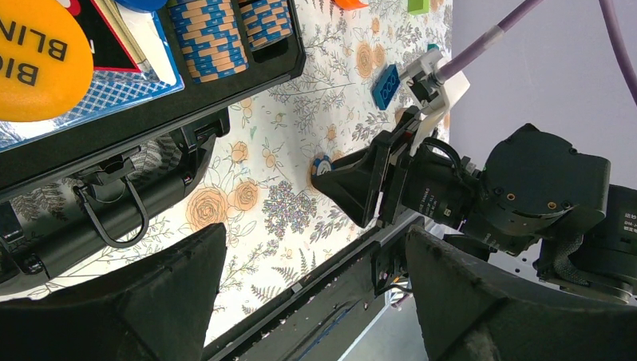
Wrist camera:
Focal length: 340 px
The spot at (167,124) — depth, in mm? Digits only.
186

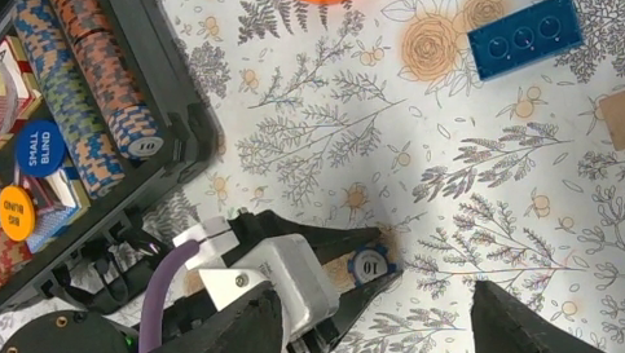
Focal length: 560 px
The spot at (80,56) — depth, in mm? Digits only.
466

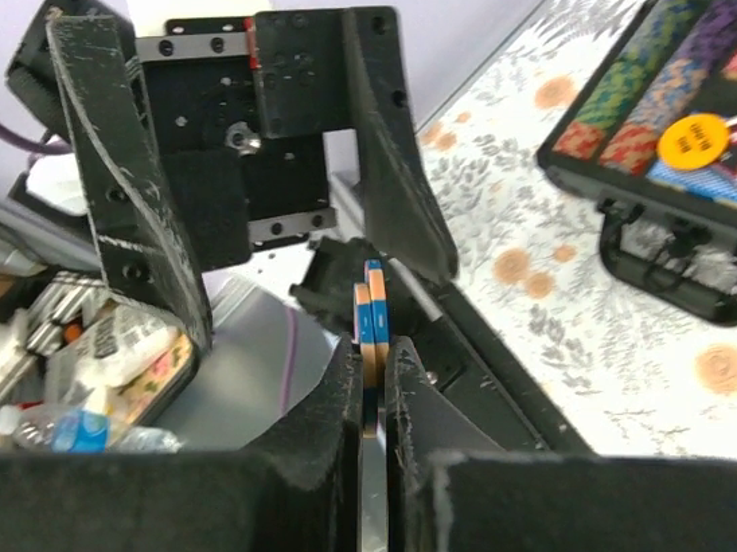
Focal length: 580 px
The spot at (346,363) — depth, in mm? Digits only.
121

